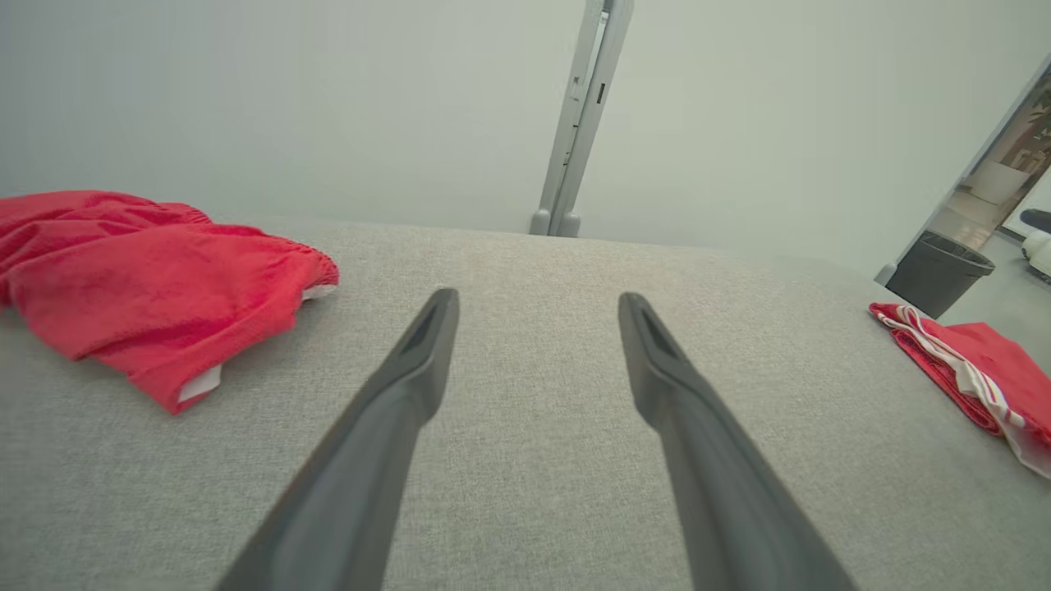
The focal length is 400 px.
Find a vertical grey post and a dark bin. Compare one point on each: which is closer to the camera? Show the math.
Vertical grey post: pixel (579, 123), depth ≈ 77.0 cm
Dark bin: pixel (936, 275), depth ≈ 108.1 cm
Depths: 77.0 < 108.1
Closer to the camera: vertical grey post
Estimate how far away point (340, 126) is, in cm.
67.8
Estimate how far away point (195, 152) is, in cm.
64.9
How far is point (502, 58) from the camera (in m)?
0.674
